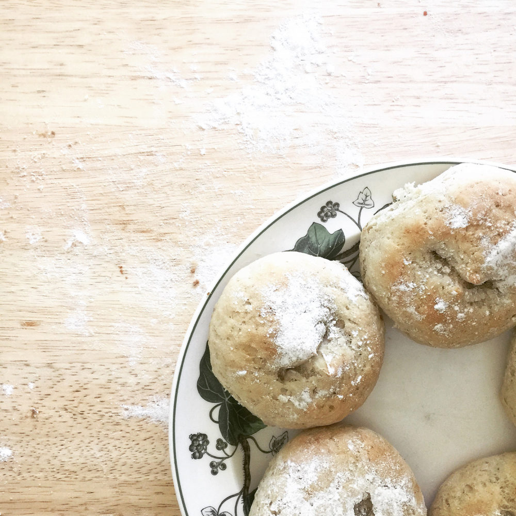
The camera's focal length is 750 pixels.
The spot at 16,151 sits 39.9 cm from the camera.
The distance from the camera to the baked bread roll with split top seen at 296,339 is 33.6 cm.
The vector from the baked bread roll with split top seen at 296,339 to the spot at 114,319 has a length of 10.9 cm.
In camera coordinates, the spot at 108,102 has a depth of 40.0 cm.
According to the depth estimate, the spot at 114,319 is 39.3 cm from the camera.
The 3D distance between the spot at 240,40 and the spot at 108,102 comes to 7.8 cm.
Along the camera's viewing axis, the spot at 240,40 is 40.3 cm out.
